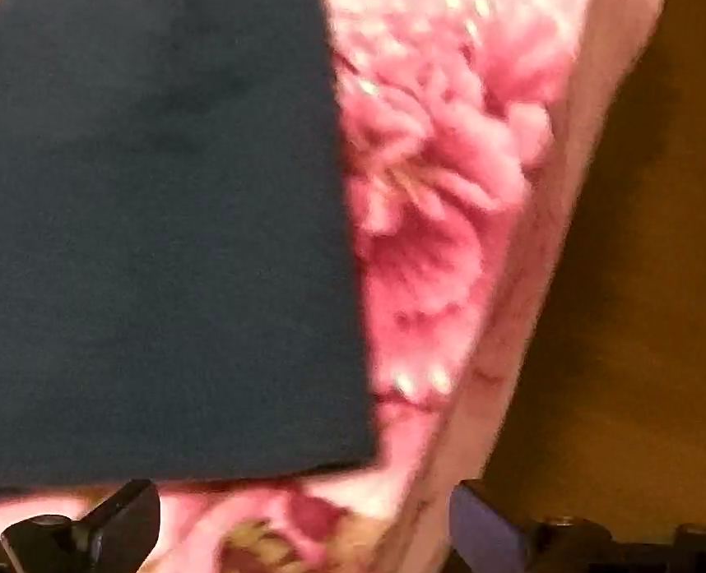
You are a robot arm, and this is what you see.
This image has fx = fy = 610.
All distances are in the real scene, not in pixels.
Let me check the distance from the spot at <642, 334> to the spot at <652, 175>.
29.1 cm
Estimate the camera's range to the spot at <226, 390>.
30.6 cm
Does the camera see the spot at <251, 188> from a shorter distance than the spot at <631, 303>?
Yep
